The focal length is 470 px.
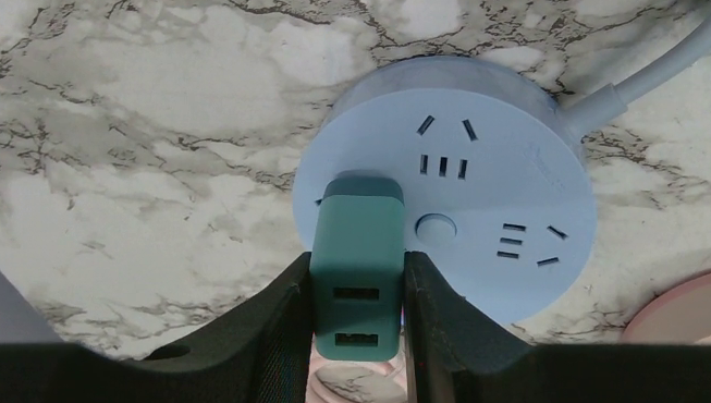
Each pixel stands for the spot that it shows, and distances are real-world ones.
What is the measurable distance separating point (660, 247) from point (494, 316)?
0.240 ft

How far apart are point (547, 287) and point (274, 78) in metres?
0.129

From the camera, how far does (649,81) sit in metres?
0.134

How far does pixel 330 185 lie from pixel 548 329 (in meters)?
0.139

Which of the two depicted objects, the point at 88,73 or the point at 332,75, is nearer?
the point at 332,75

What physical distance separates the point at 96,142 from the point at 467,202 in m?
0.172

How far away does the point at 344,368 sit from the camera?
0.914 feet

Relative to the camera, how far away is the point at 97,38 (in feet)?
0.628

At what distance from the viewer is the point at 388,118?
0.146 meters

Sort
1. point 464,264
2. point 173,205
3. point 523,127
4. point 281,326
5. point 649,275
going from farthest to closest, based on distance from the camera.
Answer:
point 173,205 > point 649,275 > point 464,264 > point 523,127 > point 281,326

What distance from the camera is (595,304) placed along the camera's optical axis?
20.7cm

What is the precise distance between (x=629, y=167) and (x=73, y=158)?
9.63 inches

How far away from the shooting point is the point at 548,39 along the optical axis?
0.150 metres

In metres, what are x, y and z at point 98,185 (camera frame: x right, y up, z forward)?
(-0.126, 0.008, 0.239)

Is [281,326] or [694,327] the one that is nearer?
[281,326]

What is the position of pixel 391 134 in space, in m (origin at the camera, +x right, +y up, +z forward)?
(0.012, 0.021, 0.149)

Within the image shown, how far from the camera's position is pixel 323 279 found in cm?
12.9

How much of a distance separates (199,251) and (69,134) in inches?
3.16

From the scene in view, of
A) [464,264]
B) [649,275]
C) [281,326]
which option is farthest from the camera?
[649,275]

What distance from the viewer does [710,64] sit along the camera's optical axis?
0.463ft

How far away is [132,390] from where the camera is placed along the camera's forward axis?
0.150 feet

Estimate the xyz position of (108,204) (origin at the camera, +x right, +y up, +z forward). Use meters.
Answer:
(-0.125, -0.001, 0.246)

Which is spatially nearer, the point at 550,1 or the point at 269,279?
the point at 550,1
